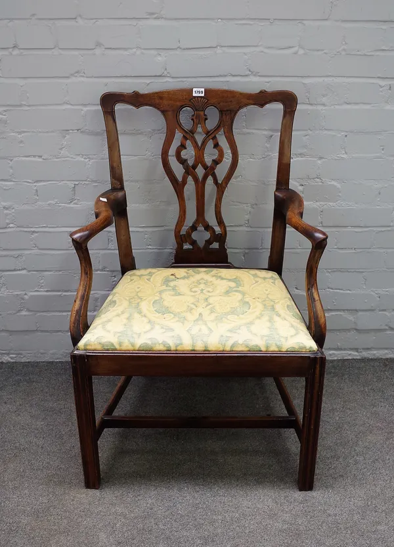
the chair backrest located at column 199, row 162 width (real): 0.5 metres
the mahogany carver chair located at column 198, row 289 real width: 0.6 metres
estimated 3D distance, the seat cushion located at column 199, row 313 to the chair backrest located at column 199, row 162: 0.5 metres
